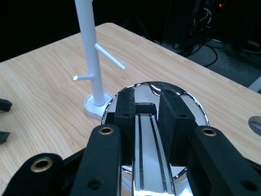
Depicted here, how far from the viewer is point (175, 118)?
0.075 meters

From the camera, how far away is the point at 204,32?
1.660 metres

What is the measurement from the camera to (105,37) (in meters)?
0.554

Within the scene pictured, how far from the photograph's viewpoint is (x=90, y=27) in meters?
0.235

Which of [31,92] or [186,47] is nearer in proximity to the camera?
[31,92]

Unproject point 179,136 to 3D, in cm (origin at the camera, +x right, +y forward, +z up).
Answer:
(2.1, 7.7, -1.7)

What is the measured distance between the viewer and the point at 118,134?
70 mm

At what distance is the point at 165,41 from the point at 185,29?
235 mm

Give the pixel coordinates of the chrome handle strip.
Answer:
[147,150]

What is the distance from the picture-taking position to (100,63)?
1.506 feet

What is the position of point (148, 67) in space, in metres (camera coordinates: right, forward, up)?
(0.046, 0.444, 0.076)

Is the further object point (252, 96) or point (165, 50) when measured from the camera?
point (165, 50)

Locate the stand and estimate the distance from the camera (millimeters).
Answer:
[91,53], 260 millimeters

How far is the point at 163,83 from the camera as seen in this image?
8.79 inches

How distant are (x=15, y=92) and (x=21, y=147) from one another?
5.82 inches

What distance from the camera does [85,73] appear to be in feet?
1.412

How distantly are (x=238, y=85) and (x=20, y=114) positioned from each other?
0.462 metres

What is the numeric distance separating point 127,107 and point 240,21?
5.098 ft

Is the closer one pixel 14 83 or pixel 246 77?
pixel 14 83
